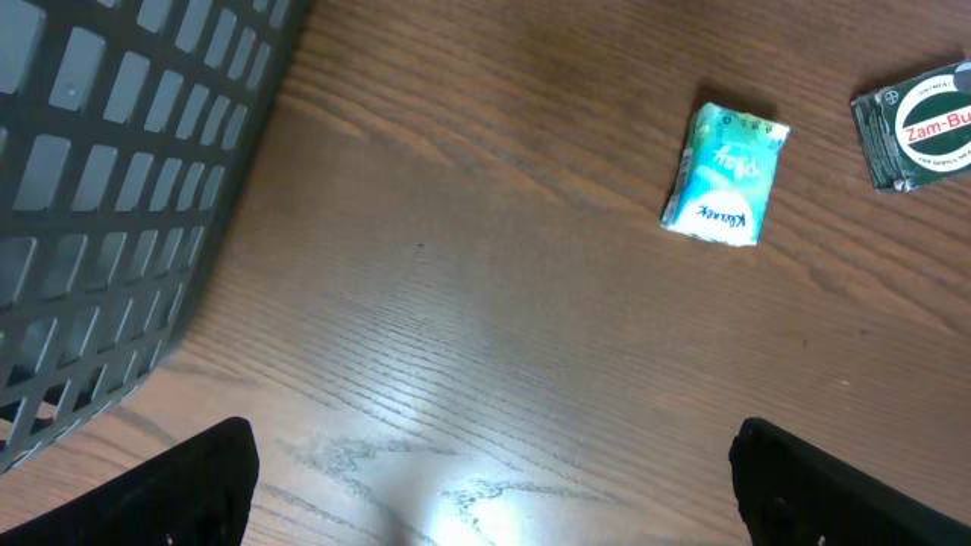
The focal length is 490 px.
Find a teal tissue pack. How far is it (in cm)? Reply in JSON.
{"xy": [730, 158], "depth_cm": 28.2}
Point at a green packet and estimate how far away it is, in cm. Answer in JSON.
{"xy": [912, 116], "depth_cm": 28.5}
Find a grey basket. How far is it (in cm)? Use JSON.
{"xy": [140, 78], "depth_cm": 18.2}
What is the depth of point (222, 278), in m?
0.333
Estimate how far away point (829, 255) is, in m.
0.317
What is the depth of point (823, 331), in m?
0.321
